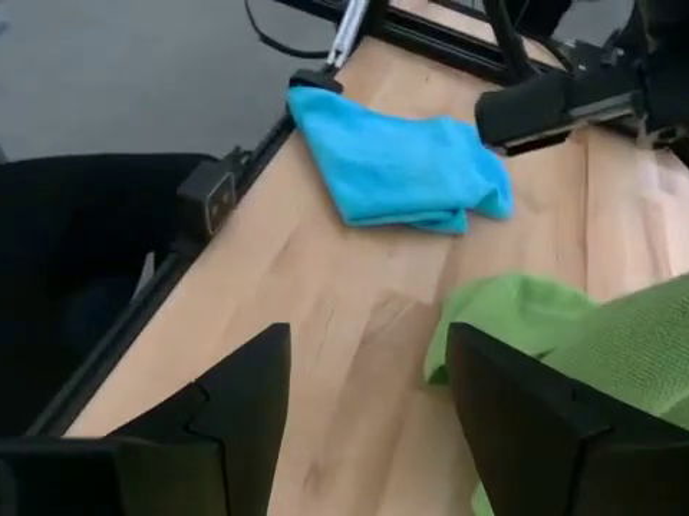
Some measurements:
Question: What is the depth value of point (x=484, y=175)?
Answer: The depth is 49.6 centimeters.

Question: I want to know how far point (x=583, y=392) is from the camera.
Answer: 7.3 centimeters.

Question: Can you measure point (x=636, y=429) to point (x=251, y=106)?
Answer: Looks like 191.4 centimeters.

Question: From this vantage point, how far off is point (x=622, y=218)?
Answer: About 53.6 centimeters.

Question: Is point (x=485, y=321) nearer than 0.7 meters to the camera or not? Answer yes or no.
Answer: Yes

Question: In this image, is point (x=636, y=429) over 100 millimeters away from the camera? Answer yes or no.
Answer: No

